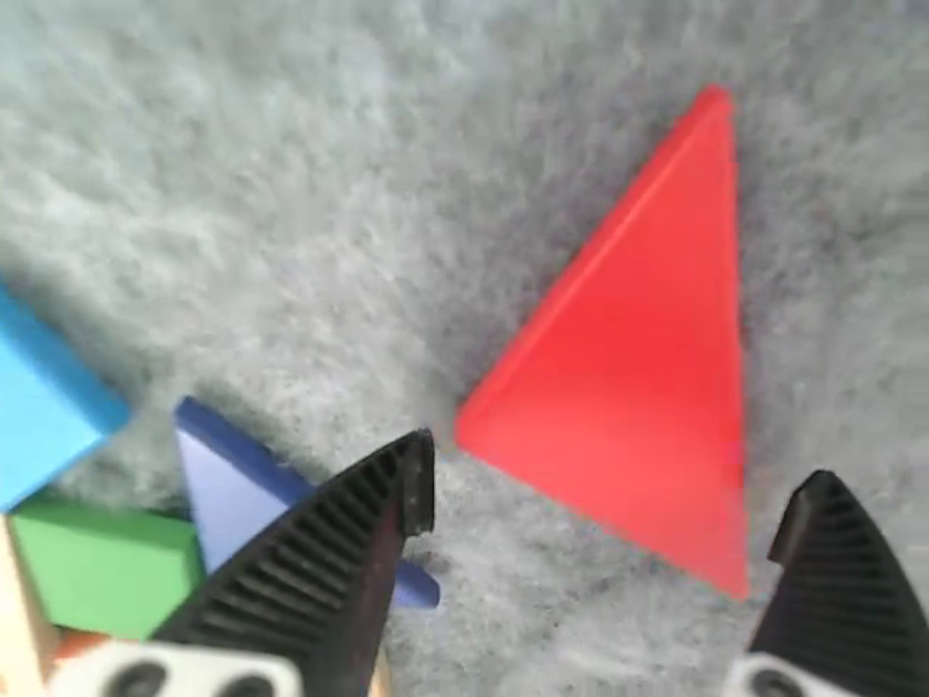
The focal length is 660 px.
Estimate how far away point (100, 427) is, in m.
0.116
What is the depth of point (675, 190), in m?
0.095
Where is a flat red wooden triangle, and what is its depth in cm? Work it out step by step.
Position in the image: (639, 394)
Edges: (507, 349), (739, 342)
Apparent span = √((739 − 507)² + (349 − 342)²) = 232 px
Physical span ≈ 3.8 cm
Distance = focal length × physical span ÷ apparent span = 660 × 3.8 ÷ 232 = 10.8 cm
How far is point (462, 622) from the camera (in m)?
0.152
